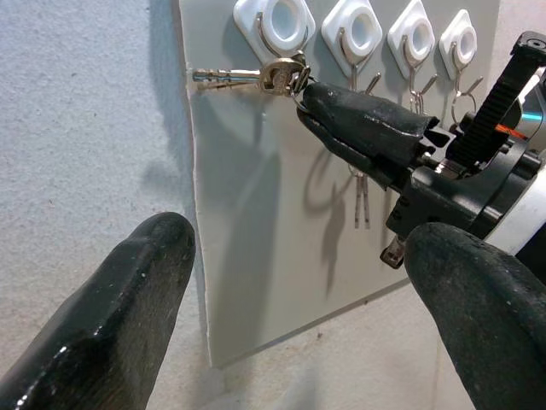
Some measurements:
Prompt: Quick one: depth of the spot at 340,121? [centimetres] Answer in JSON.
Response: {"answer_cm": 16.7}

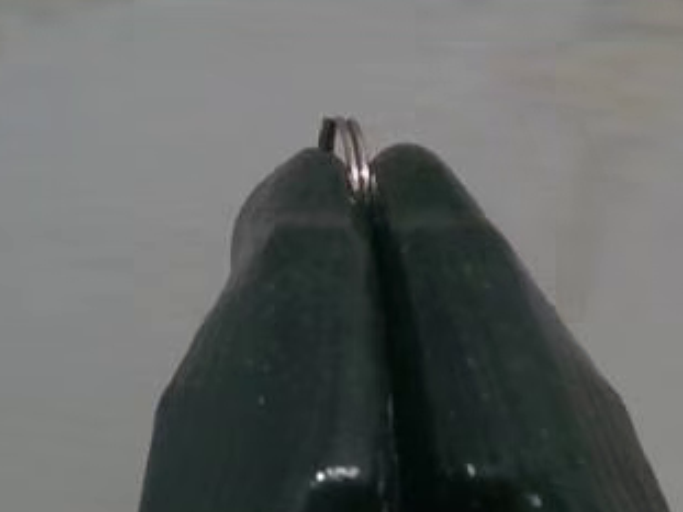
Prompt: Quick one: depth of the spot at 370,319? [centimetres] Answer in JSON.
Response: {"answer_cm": 7.0}

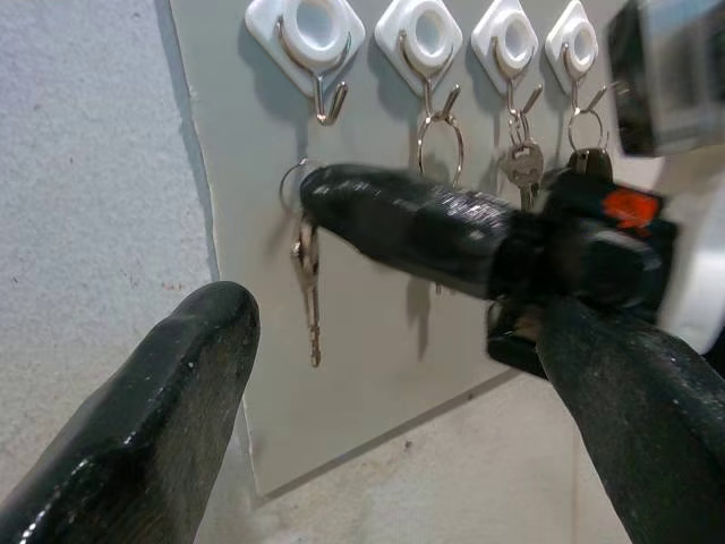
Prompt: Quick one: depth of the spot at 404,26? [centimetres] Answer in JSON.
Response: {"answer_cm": 20.9}

